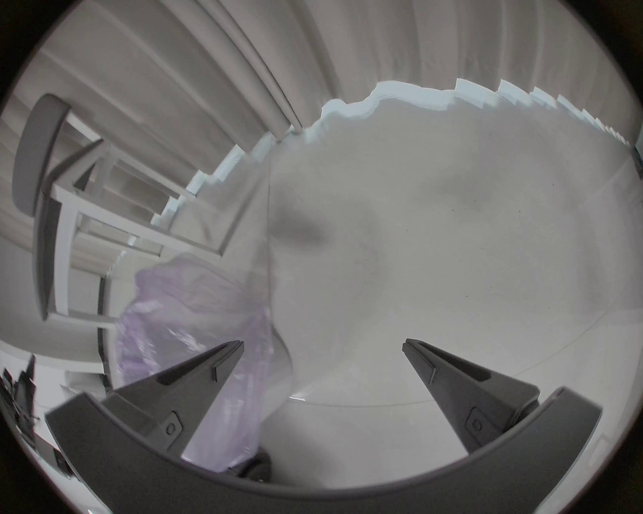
Relative to the camera, pixel column 396, row 183 sits at a depth of 0.311 meters.
Taking depth into account, pixel column 309, row 374 and pixel column 408, row 226 are 0.321 meters apart.
The photo places pixel column 428, row 275 at a depth of 0.253 meters.
